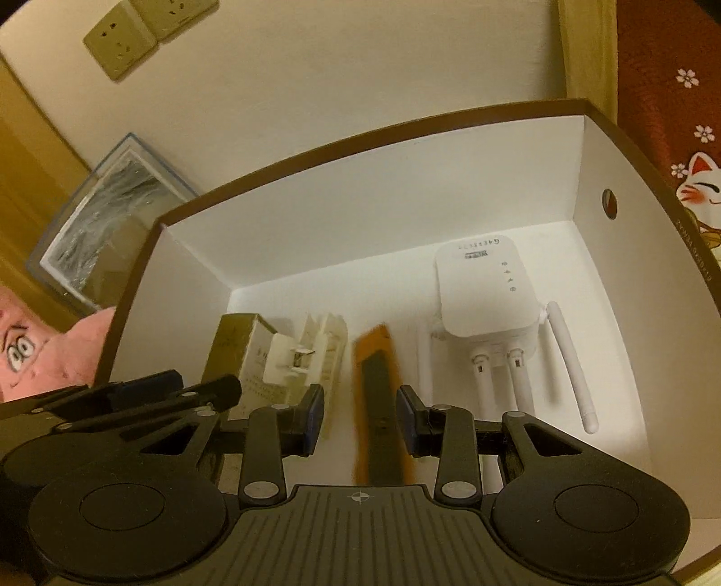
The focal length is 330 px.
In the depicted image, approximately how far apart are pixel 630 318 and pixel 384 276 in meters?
0.193

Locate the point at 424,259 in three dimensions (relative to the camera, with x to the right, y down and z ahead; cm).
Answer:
(5.2, -4.3, 26.9)

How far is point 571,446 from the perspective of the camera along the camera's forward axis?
66 mm

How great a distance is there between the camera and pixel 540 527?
43 mm

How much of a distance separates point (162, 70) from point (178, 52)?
32 millimetres

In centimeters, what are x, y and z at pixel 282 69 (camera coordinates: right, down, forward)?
(-8.5, -26.6, 29.2)

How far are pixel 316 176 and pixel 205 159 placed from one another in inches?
10.59

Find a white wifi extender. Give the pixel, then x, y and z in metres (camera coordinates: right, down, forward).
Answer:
[484,288], at (0.075, -0.014, 0.193)

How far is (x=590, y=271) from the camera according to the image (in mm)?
213

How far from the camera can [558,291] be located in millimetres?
217

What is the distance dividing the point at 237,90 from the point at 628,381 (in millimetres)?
460

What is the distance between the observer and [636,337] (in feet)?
0.532

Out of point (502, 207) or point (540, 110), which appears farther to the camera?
point (502, 207)

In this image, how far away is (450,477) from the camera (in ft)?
0.205

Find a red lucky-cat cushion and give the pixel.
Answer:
(671, 113)

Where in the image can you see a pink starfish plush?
(27, 355)

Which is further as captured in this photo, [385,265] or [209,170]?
[209,170]

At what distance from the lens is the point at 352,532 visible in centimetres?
4.7

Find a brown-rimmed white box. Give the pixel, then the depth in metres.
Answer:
(405, 189), 0.223 metres

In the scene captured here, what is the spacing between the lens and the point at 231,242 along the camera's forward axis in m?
0.268

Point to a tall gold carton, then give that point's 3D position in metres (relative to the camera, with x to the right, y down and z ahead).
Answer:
(230, 342), at (-0.089, 0.021, 0.218)

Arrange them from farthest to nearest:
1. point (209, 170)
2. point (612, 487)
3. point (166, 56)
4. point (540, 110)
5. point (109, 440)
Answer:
point (209, 170) → point (166, 56) → point (540, 110) → point (109, 440) → point (612, 487)
